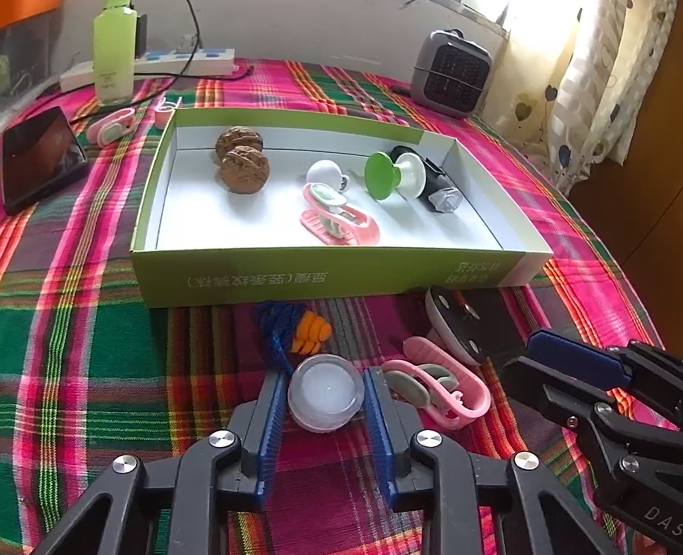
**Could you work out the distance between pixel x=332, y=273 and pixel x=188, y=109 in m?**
0.163 metres

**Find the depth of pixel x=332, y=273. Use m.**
0.141 metres

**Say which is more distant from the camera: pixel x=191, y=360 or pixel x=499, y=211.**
Pixel x=499, y=211

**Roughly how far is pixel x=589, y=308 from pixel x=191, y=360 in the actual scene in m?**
0.304 metres

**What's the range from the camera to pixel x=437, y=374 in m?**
0.135 metres

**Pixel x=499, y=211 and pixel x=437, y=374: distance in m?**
0.161 metres

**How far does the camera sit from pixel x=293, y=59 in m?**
0.525 metres

